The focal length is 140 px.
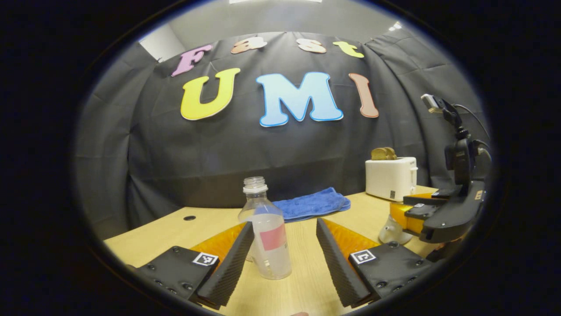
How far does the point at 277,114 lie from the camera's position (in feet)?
1.858

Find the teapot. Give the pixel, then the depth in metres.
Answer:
[389, 230], 0.179 metres

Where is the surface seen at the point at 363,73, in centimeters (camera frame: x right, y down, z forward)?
(51.7, -61.9, 60.0)

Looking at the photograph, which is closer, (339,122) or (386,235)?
(386,235)

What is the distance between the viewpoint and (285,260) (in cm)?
17.6

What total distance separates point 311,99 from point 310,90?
0.055 m

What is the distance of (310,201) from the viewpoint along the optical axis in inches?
20.79

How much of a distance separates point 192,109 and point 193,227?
61.4cm

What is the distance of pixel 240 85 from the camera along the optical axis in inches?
22.41

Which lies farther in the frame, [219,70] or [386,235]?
[219,70]

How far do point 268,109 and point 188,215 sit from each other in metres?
0.671

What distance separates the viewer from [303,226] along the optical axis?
1.279 feet

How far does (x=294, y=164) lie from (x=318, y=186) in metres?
0.155

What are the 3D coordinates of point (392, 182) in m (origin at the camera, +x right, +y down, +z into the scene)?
(0.402, 0.091, 0.382)

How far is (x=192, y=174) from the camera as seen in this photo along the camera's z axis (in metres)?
0.570

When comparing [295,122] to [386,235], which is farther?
[295,122]

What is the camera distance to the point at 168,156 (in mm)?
560

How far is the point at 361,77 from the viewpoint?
59.6 cm
